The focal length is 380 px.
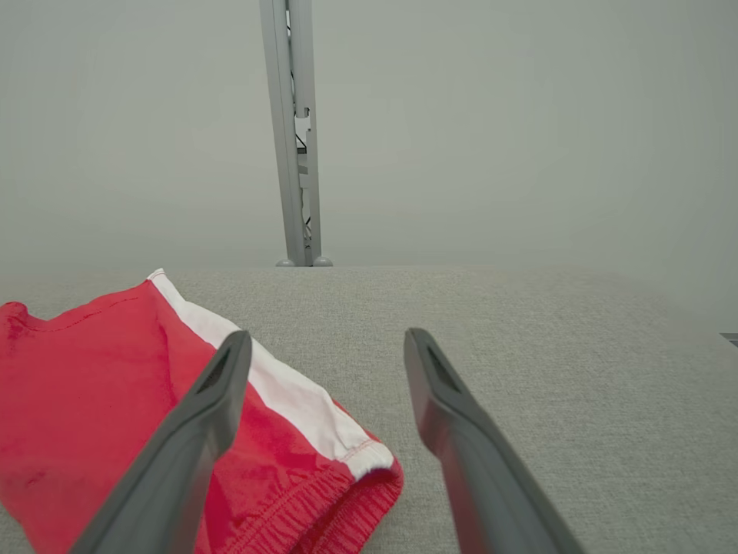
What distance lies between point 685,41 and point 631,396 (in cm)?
60.5

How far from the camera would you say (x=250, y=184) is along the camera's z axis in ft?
2.155

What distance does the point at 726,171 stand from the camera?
69.3 cm

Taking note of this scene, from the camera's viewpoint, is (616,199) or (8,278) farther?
(616,199)

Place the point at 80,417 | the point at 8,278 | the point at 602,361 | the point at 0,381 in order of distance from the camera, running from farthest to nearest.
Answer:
the point at 8,278 > the point at 602,361 > the point at 0,381 > the point at 80,417

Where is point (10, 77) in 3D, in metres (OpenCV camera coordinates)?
(-0.566, -0.320, 0.540)

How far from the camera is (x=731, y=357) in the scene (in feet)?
1.050

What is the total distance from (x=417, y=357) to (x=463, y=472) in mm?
32

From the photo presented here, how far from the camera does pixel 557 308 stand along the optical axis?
36.9 centimetres

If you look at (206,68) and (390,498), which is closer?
(390,498)

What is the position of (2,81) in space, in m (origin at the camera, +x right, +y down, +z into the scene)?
(-0.582, -0.315, 0.541)

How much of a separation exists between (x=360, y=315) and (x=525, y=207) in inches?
19.71

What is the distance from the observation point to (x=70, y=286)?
0.373m

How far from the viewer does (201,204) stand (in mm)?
663

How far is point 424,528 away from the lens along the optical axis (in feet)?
0.577

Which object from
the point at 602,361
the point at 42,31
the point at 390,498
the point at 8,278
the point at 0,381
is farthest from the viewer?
the point at 42,31

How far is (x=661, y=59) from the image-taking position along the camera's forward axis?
613mm

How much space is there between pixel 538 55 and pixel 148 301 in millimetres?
633

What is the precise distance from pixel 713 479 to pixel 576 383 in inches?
3.34

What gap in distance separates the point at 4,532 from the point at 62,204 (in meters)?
0.672

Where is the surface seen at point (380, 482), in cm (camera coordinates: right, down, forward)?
(0.5, 9.0, 16.1)

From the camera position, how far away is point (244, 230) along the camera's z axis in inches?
27.29

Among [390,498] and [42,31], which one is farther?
[42,31]
